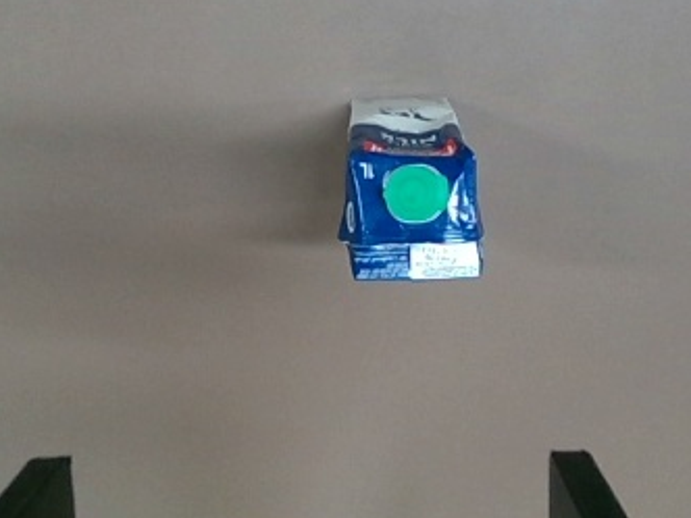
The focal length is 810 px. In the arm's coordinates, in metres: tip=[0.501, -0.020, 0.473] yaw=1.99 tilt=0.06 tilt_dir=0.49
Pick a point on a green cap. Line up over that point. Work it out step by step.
Green cap: at (417, 192)
Spot straight below the gripper: (342, 143)
Offset right in the image ≈ 0.045 m
Offset up in the image ≈ -0.005 m
Image right, in the arm's axes = (cos(yaw), sin(yaw)) = (cos(1.99), sin(1.99)) = (-0.407, 0.913)
Image up, in the arm's axes = (-sin(yaw), cos(yaw)) = (-0.913, -0.407)
Move = offset right · image right + offset up · image up = 0.045 · (-0.407, 0.913) + (-0.005) · (-0.913, -0.407) = (-0.014, 0.043) m
New position = tip + move = (0.501, -0.020) + (-0.014, 0.043) = (0.487, 0.023) m
Distance to move = √((-0.014)² + 0.043²) = 0.045 m
Lined up before the move (within 0.02 m)? 0.045 ≥ 0.02, so no
